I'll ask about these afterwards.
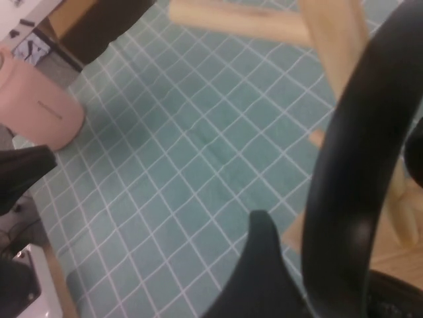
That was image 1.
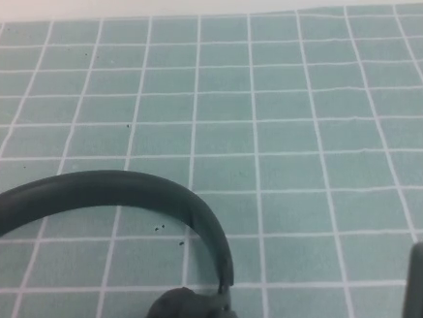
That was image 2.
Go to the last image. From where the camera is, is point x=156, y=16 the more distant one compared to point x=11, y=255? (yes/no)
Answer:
Yes.
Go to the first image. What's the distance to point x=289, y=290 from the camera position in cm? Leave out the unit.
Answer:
7.2
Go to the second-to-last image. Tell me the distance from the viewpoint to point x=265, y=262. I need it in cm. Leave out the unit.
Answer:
8.3
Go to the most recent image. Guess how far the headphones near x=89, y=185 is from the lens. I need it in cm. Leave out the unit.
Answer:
44.2
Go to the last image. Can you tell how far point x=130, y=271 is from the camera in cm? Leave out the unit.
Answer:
39.5
